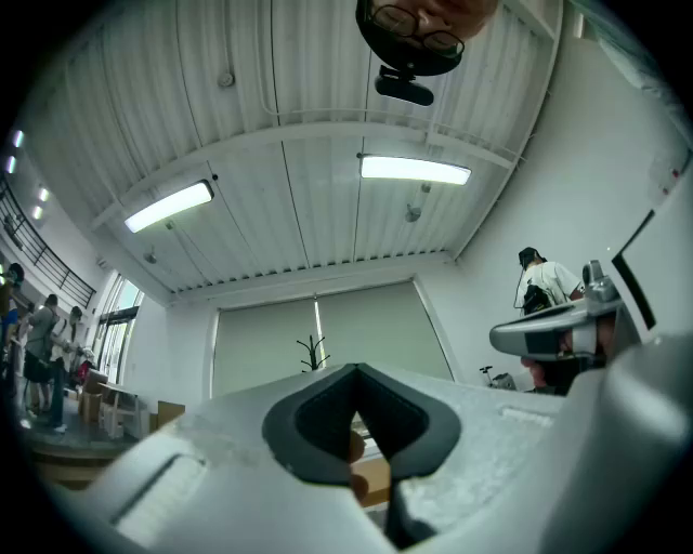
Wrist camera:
**Question:** How far into the scene is the surface at (475,158), counting from the camera? Roughly is fine.
**Answer:** 1.4 meters

**Question:** Depth reading at the surface at (376,241)? Roughly is fine.
**Answer:** 2.3 meters

**Question:** Could you estimate how far the surface at (450,275) is from the camera? Roughly is fine.
**Answer:** 2.6 meters

